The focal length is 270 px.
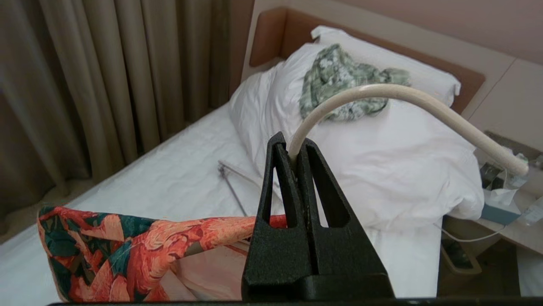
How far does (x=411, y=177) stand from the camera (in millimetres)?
989

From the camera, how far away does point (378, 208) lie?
983 mm

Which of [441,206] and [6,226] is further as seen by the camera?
[6,226]

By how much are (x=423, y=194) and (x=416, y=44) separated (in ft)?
2.78

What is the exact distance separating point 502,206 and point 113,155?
207.1 centimetres

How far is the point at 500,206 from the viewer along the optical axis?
1.29 metres

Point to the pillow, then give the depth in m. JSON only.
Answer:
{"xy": [381, 170], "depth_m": 0.978}

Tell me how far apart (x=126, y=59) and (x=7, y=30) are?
46.0 cm

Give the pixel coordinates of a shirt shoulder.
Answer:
[127, 247]

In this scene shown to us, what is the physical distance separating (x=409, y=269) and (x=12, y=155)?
6.002 ft

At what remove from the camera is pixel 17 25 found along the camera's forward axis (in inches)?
44.49

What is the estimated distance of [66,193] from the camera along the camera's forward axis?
5.080ft

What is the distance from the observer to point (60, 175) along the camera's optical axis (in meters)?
1.49

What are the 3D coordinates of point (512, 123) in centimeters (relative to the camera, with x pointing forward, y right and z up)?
(139.2, 121.9, 15.6)

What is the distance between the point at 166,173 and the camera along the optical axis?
1.08m

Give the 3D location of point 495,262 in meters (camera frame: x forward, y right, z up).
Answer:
(1.461, 1.190, -0.579)

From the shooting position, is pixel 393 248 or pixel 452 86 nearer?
pixel 393 248

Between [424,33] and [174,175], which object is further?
[424,33]

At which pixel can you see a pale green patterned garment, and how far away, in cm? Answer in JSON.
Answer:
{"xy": [344, 80], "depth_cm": 98.9}

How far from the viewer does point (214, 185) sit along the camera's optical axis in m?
1.09
